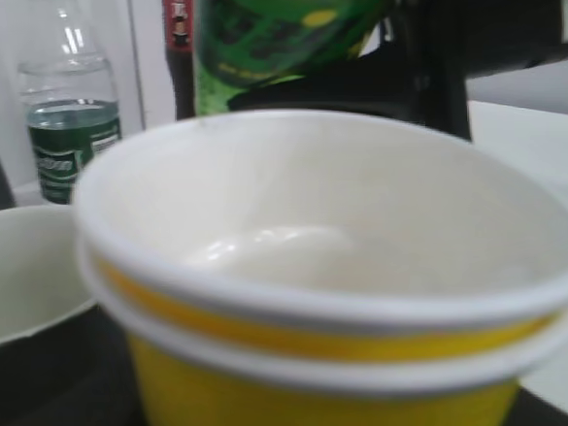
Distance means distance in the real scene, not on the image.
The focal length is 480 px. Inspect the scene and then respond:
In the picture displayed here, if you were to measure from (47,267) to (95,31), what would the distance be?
0.32m

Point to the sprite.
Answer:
[277, 31]

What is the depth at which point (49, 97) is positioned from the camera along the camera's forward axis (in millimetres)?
302

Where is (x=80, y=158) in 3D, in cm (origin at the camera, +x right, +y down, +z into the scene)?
(-13.3, -3.6, 31.4)

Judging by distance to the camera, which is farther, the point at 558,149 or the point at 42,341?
the point at 558,149

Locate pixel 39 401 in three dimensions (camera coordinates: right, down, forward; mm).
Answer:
(-67, 52, 135)

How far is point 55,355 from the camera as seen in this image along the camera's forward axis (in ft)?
0.44

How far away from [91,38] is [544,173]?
401mm

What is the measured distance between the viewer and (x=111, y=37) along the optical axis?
45.7cm

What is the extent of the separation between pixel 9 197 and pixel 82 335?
0.20m

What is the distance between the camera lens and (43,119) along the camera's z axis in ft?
1.00

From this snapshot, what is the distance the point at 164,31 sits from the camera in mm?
363

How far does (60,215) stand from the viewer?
191 millimetres

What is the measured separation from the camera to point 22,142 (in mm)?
400

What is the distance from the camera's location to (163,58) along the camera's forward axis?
508mm

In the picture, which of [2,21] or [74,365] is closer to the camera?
[74,365]

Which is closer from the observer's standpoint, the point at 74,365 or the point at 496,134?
the point at 74,365

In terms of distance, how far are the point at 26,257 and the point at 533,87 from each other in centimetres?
67.9
